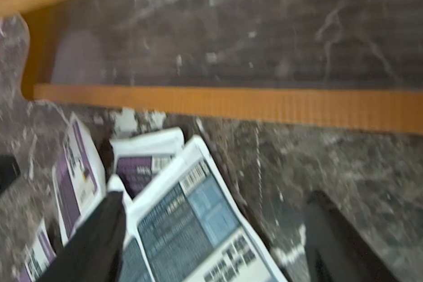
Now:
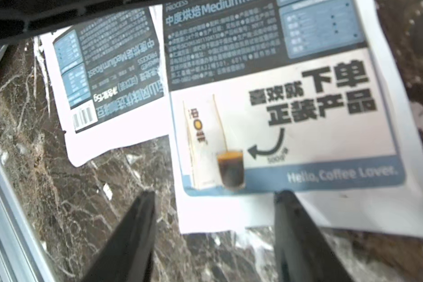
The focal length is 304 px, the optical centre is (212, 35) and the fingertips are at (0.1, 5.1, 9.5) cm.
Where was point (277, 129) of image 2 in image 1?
out of view
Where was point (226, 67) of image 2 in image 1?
[187, 268]
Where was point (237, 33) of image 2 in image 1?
[185, 244]
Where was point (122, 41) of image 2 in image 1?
[133, 277]
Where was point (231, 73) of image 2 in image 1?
[191, 270]
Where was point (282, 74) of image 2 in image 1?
[213, 258]
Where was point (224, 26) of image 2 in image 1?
[178, 243]
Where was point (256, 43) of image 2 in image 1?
[200, 248]
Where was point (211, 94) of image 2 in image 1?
out of view
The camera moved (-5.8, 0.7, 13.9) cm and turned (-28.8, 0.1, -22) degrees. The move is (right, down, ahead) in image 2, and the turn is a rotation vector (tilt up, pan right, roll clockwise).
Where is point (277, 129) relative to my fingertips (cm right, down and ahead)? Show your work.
Match in image 1: out of view, so can't triangulate
Estimated depth: about 11.9 cm
Right of the camera: about 2.5 cm
Down from the camera: about 3.4 cm
Offset = (right, down, depth) - fingertips = (2.5, 3.4, 11.9) - (0.1, 5.1, 9.5) = (2.4, -1.7, 2.4) cm
Between the fingers? no
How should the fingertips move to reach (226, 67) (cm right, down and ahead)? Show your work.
Match in image 1: (187, 268)
Lens distortion: small, but non-square pixels can throw off triangulation
Estimated depth: about 13.0 cm
Right of the camera = (x - centre x) * depth / focal length = (226 - 212) * 13.0 / 304 = 0.6 cm
Down from the camera = (y - centre y) * depth / focal length = (67 - 35) * 13.0 / 304 = 1.4 cm
Offset = (right, down, depth) - fingertips = (0.6, 1.4, 13.0) - (0.1, 5.1, 9.5) = (0.5, -3.7, 3.5) cm
Between the fingers? no
